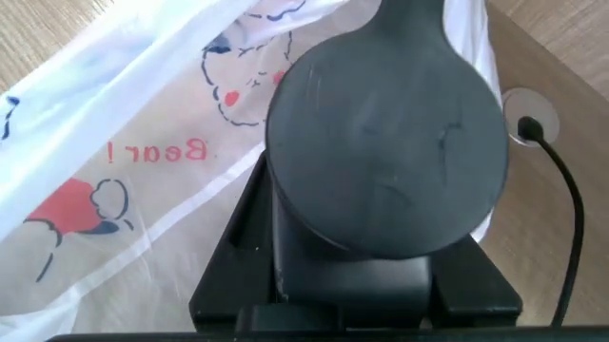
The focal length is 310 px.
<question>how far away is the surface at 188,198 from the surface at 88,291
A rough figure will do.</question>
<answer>about 8 centimeters</answer>
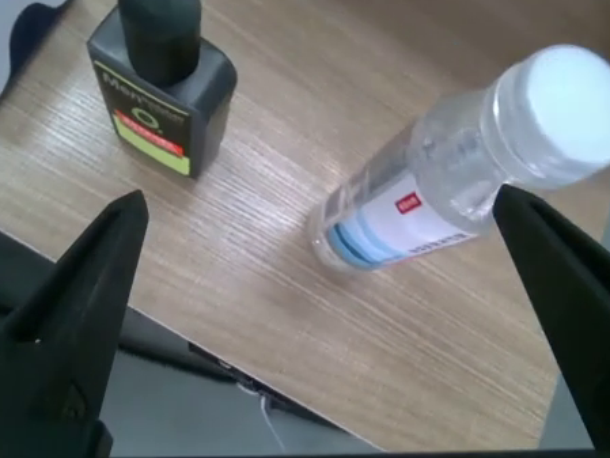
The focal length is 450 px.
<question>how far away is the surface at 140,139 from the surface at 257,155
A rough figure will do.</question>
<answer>about 8 centimeters</answer>
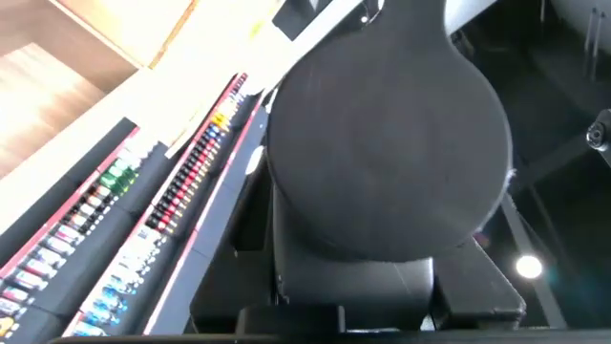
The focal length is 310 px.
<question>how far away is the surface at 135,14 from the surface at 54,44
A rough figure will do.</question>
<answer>about 18 centimeters</answer>
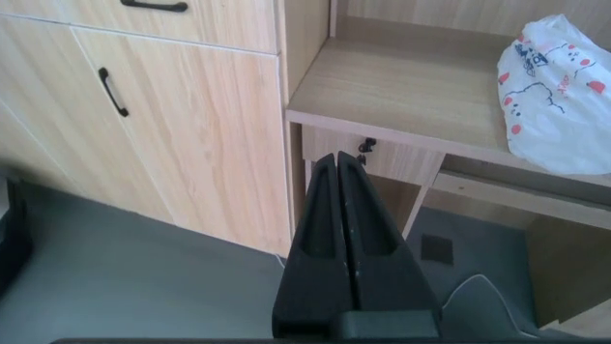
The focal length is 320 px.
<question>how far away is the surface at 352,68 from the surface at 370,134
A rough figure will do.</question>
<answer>about 18 centimeters</answer>
